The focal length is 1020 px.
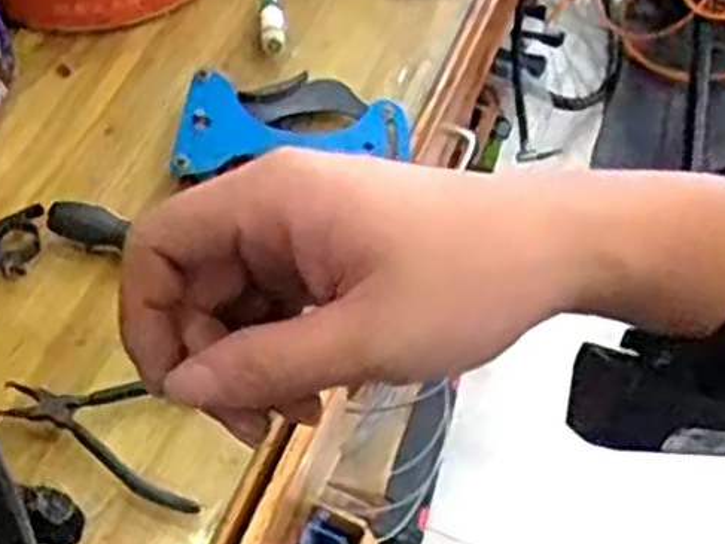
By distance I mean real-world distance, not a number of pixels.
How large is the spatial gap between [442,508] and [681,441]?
3.823 feet

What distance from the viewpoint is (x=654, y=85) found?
2.14 metres

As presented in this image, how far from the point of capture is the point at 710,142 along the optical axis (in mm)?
2152

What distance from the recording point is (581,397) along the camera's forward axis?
359 mm

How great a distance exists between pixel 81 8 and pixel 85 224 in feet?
0.84

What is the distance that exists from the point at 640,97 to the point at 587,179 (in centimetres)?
190.3

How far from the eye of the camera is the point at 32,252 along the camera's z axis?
780mm

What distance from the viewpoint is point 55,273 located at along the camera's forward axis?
30.67 inches

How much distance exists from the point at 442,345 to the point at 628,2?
2.15m

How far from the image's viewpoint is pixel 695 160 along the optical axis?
7.065 ft

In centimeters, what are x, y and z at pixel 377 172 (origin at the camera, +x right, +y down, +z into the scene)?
(0.4, -2.7, 28.3)

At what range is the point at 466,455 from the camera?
148.0 centimetres

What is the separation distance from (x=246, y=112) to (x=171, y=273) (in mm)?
604

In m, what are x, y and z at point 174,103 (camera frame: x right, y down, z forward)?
(-0.168, -0.151, 0.904)

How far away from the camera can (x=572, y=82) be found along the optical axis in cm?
200.6

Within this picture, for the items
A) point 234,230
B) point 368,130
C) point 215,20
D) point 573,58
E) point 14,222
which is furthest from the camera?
point 573,58

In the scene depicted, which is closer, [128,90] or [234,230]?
[234,230]

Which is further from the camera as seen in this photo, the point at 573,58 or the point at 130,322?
the point at 573,58

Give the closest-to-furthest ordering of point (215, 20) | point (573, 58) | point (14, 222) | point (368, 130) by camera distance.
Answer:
1. point (14, 222)
2. point (368, 130)
3. point (215, 20)
4. point (573, 58)

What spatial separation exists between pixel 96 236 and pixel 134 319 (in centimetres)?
52.8

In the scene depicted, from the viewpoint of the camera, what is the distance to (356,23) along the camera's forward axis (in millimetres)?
985

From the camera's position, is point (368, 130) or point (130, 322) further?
point (368, 130)

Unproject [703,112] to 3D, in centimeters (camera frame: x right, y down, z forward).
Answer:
(67.4, -31.6, 213.3)
